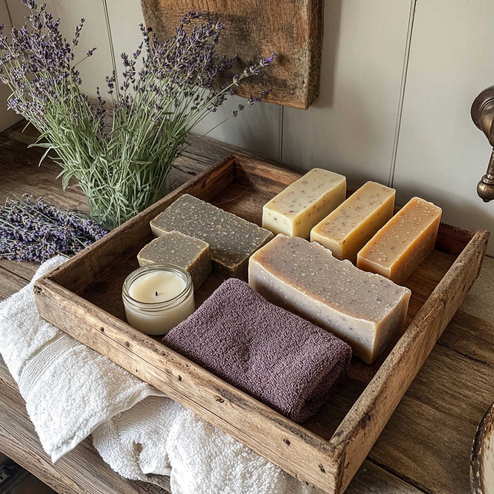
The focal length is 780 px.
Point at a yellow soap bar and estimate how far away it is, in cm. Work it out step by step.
Location: (402, 241)
Edge pixels: (372, 272), (436, 206)
Size in pixels = √((436 − 372)² + (272 − 206)²) = 92 px
True size ≈ 9.7 cm
Depth = focal length × true size / size in pixels = 780 × 9.7 / 92 = 82.2 cm
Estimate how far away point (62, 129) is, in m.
0.855
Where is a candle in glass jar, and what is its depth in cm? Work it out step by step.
Location: (158, 297)
Edge pixels: (127, 318), (190, 276)
Size in pixels = √((190 − 127)² + (318 − 276)²) = 76 px
True size ≈ 7.6 cm
Depth = focal length × true size / size in pixels = 780 × 7.6 / 76 = 78.0 cm
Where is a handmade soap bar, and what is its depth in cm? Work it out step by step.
Location: (330, 292)
Edge pixels: (254, 253), (398, 328)
Size in pixels = √((398 − 254)² + (328 − 253)²) = 162 px
True size ≈ 15.6 cm
Depth = focal length × true size / size in pixels = 780 × 15.6 / 162 = 75.1 cm
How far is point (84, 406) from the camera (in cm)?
71.5
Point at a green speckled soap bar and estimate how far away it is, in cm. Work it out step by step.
Location: (213, 232)
Edge pixels: (164, 210), (253, 252)
Size in pixels = √((253 − 164)² + (252 − 210)²) = 98 px
True size ≈ 10.8 cm
Depth = focal length × true size / size in pixels = 780 × 10.8 / 98 = 86.0 cm
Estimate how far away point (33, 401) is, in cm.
73.2
